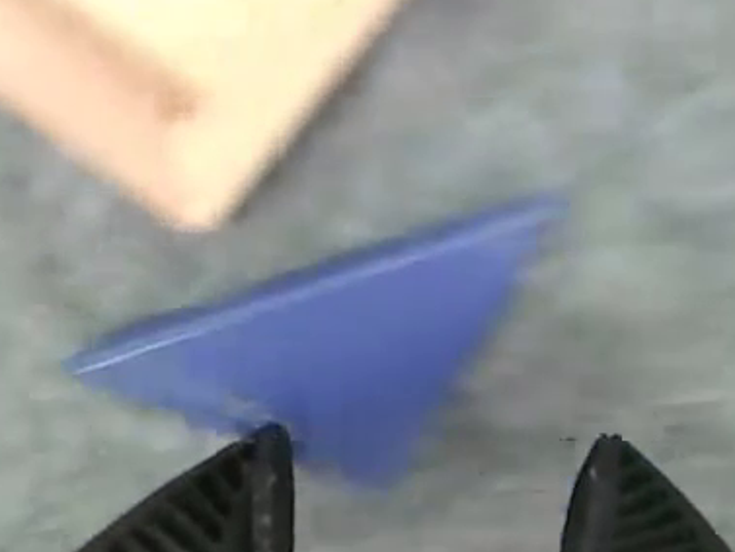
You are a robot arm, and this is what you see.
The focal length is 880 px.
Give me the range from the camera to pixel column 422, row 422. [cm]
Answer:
Roughly 13.6 cm
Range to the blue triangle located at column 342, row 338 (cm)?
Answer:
Roughly 12.8 cm
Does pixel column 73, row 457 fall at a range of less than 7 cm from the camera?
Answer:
No
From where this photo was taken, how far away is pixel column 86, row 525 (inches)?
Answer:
Roughly 5.4 in
